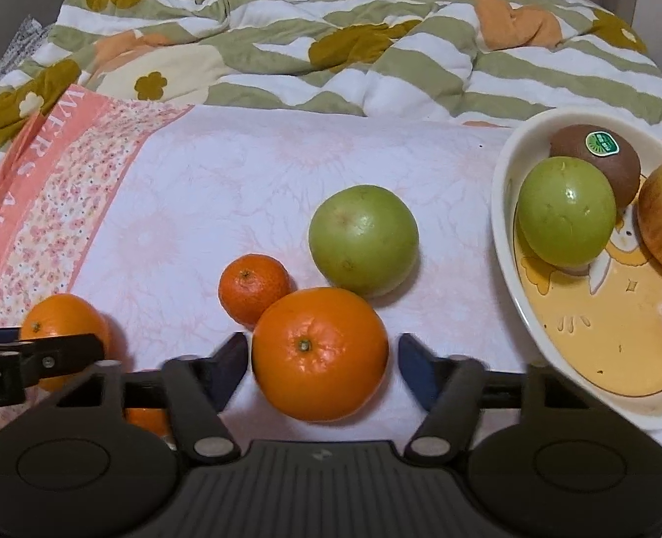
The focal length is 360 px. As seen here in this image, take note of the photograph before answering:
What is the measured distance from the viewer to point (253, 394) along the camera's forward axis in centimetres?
17.5

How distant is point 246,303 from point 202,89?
553 millimetres

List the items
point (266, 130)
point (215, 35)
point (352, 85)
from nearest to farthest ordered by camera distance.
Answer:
point (266, 130), point (352, 85), point (215, 35)

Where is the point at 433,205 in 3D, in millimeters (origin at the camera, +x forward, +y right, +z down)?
(208, 60, -36)

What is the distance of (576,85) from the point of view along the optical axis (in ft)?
1.621

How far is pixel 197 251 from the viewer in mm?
213

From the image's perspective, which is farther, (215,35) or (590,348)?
(215,35)

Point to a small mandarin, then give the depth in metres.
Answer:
[254, 295], 0.168 metres

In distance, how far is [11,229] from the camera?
0.814 feet

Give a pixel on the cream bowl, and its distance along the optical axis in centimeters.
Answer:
(508, 246), 15.5 centimeters

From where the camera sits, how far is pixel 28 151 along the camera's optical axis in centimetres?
28.0

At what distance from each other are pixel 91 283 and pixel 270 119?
7.18 inches

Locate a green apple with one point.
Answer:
[364,239]

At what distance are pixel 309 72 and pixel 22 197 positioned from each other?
0.482 meters

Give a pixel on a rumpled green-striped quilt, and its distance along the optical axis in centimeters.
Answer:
(316,48), 55.7 centimeters

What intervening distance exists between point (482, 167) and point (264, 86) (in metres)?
0.461

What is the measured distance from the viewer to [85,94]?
31.7 centimetres

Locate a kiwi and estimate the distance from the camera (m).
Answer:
(600, 156), 0.159 m

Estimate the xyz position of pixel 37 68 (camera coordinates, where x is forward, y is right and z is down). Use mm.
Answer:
(651, -800, -538)

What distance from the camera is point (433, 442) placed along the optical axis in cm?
5.9

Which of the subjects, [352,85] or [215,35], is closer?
[352,85]

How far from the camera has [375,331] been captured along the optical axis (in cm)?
14.4
